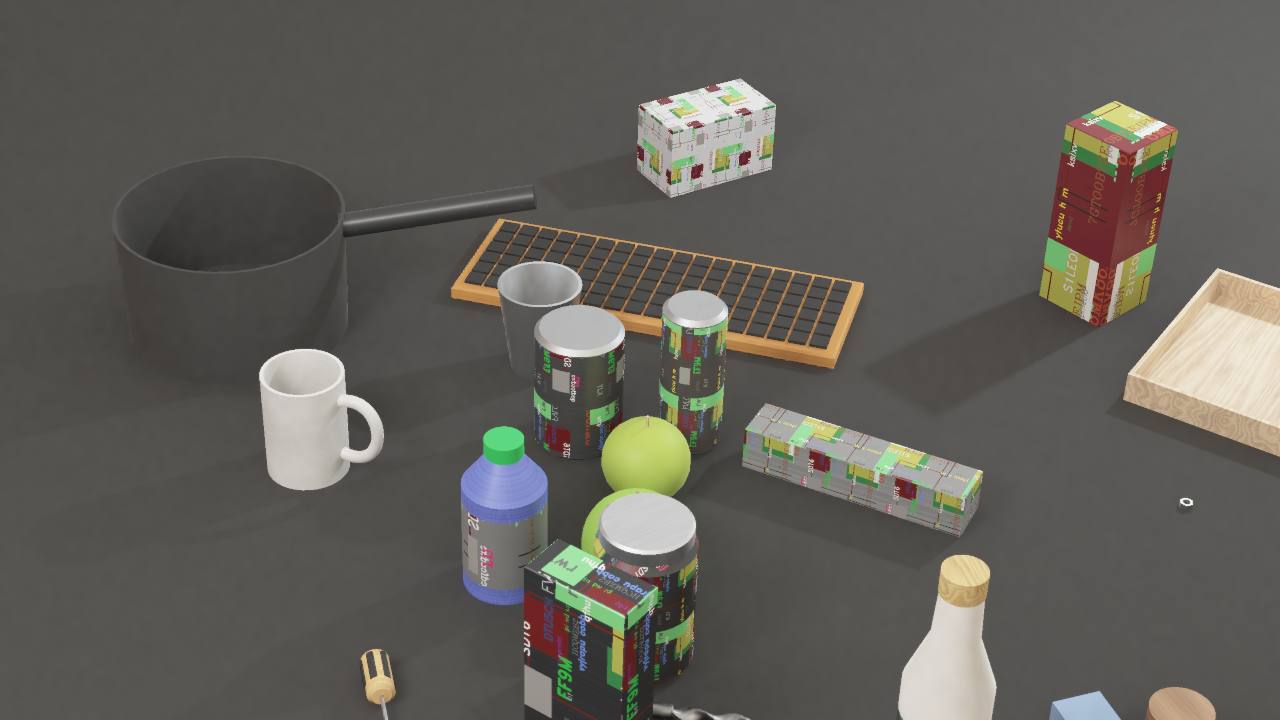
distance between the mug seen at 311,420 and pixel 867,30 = 3.3 ft.
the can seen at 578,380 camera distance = 5.7 ft.
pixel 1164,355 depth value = 6.3 ft.
